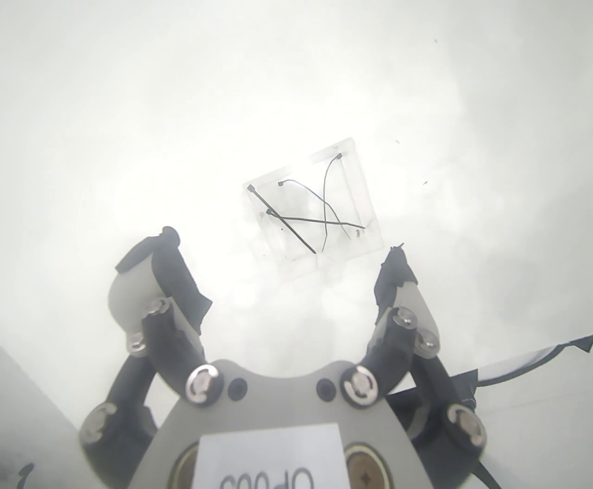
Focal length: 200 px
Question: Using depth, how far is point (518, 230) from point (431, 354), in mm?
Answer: 220 millimeters

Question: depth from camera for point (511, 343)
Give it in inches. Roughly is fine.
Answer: 9 inches

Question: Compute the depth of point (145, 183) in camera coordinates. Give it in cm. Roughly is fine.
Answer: 21 centimeters

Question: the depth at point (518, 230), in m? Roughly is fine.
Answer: 0.20 meters

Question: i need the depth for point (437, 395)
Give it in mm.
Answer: 71 millimeters

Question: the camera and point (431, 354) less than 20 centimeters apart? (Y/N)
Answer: Y

